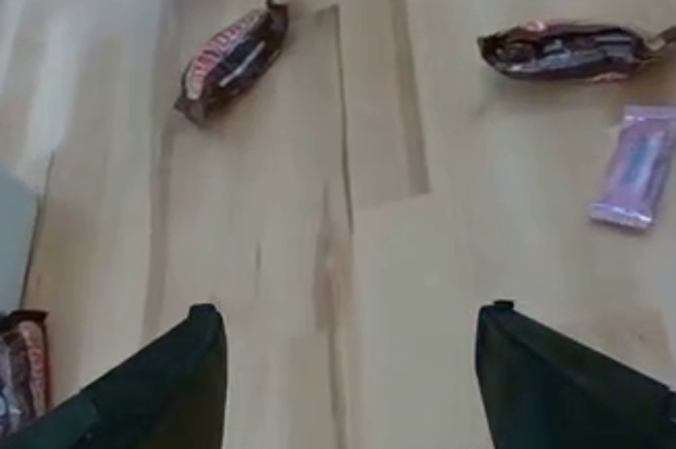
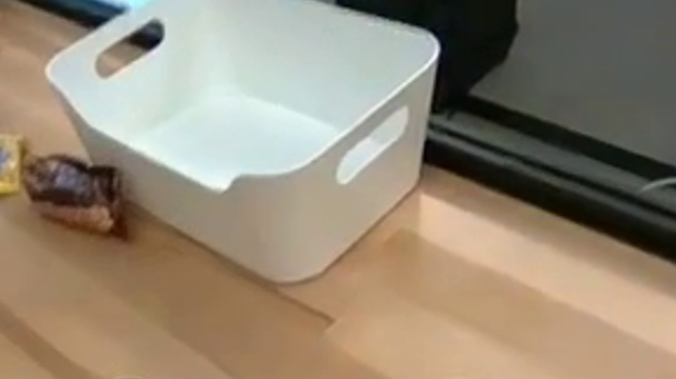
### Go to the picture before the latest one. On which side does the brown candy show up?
right

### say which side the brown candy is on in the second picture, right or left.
left

